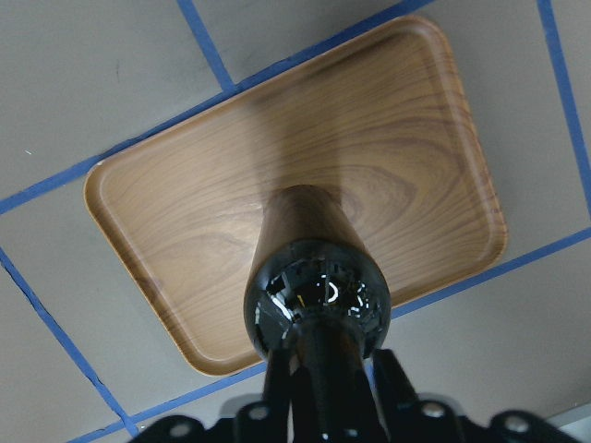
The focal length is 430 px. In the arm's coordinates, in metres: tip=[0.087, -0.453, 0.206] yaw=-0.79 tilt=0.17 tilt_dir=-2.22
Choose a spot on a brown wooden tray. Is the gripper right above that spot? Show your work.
Brown wooden tray: pixel (367, 122)
Going straight down, the gripper lands at: (307, 220)
Gap right in the picture ≈ 0.049 m
Gap up in the picture ≈ 0.081 m
Picture right, in the arm's axes = (cos(yaw), sin(yaw)) = (cos(-0.79), sin(-0.79)) = (0.704, -0.710)
Picture up, in the arm's axes = (-sin(yaw), cos(yaw)) = (0.710, 0.704)
Move = gap right * picture right + gap up * picture up = 0.049 * (0.704, -0.710) + 0.081 * (0.710, 0.704) = (0.092, 0.022) m
Goal = tip + move = (0.087, -0.453) + (0.092, 0.022) = (0.179, -0.431) m
Distance to move = sqrt(0.092^2 + 0.022^2) = 0.095 m
Lined up (within 0.02 m)? 0.095 >= 0.02, so no
